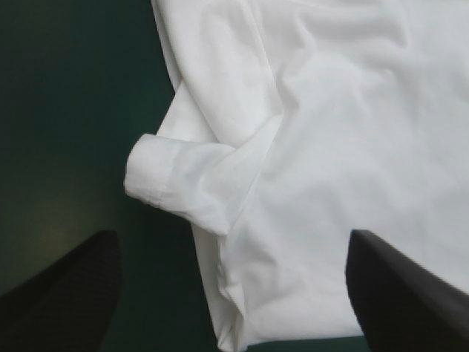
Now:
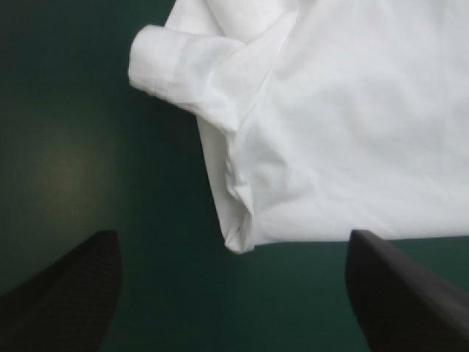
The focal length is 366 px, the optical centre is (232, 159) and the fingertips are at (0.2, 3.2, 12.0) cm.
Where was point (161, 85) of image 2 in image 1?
[155, 194]
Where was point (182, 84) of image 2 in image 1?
[175, 193]
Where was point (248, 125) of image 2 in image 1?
[238, 227]
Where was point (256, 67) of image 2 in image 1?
[245, 170]
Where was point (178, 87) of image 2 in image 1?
[171, 196]
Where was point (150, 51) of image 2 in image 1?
[145, 163]
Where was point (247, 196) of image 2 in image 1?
[239, 297]
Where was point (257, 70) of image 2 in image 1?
[245, 173]
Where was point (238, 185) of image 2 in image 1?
[230, 286]
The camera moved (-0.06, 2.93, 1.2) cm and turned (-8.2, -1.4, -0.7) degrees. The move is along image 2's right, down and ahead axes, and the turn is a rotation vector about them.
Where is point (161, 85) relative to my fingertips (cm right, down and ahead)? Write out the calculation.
Match in image 1: (155, 194)
Lens distortion: small
Without the rotation = (155, 194) rotated by (8.2, 1.4, 0.7) degrees = (164, 141)
Disparity in y = 141 - 85 = 56 px
Pixels from centre = 141 - 159 = -18 px
Depth = (focal length * move down - pixels from centre * move ahead) / disparity = (366 * 2.93 - (-18) * 1.2) / 56 = (1072.38 - (-21.6)) / 56 = 1093.98 / 56 = 19.5 cm
Right of the camera = (x - centre x) * depth / focal length = (161 - 232) * 19.5 / 366 = -3.8 cm
Down from the camera = (y - centre y) * depth / focal length = (85 - 159) * 19.5 / 366 = -3.9 cm
From the fingertips = (right, down, depth) - fingertips = (-3.8, -3.9, 19.5) - (0.2, 3.2, 12.0) = (-4.0, -7.1, 7.5) cm
Between the fingers? no
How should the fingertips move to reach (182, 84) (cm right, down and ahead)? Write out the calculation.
Match in image 1: (175, 193)
Lens distortion: small
Without the rotation = (175, 193) rotated by (8.2, 1.4, 0.7) degrees = (184, 140)
Disparity in y = 140 - 84 = 56 px
Pixels from centre = 140 - 159 = -19 px
Depth = (focal length * move down - pixels from centre * move ahead) / disparity = (366 * 2.93 - (-19) * 1.2) / 56 = (1072.38 - (-22.8)) / 56 = 1095.18 / 56 = 19.6 cm
Right of the camera = (x - centre x) * depth / focal length = (182 - 232) * 19.6 / 366 = -2.7 cm
Down from the camera = (y - centre y) * depth / focal length = (84 - 159) * 19.6 / 366 = -4.0 cm
From the fingertips = (right, down, depth) - fingertips = (-2.7, -4.0, 19.6) - (0.2, 3.2, 12.0) = (-2.9, -7.2, 7.6) cm
Between the fingers? no
